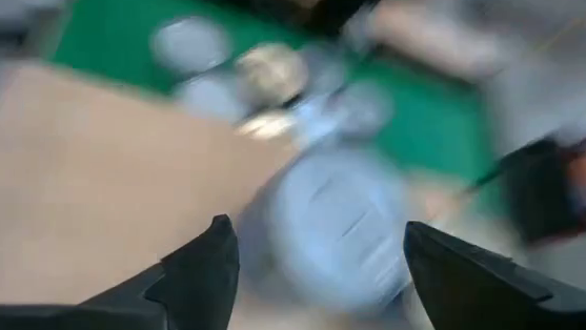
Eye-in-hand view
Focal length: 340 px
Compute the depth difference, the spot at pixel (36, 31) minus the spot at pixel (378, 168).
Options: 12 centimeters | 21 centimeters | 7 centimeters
21 centimeters
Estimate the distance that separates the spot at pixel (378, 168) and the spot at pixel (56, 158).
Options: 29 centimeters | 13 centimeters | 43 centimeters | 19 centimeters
19 centimeters
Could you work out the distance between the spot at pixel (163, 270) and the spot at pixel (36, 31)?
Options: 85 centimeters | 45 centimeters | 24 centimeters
45 centimeters
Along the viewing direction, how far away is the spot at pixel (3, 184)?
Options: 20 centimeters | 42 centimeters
20 centimeters
